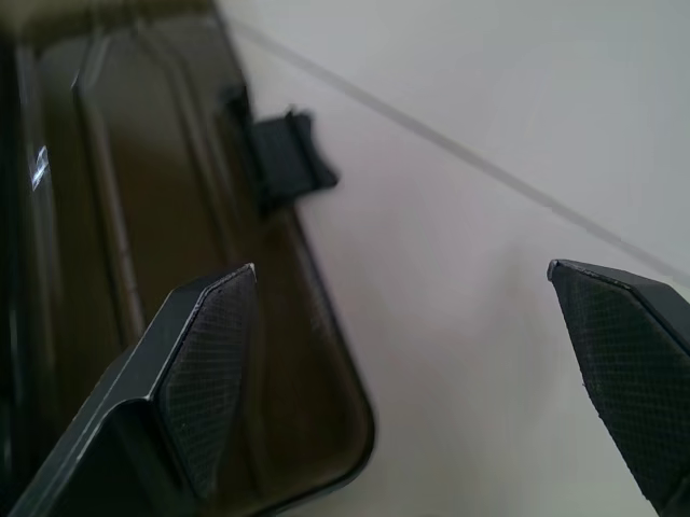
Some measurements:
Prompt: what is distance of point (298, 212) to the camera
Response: 14.5 centimetres

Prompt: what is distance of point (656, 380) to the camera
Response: 6.5 centimetres

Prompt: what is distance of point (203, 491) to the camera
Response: 6.5 centimetres

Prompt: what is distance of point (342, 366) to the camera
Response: 11.3 centimetres

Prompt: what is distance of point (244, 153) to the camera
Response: 15.6 centimetres

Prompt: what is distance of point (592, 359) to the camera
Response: 8.4 centimetres

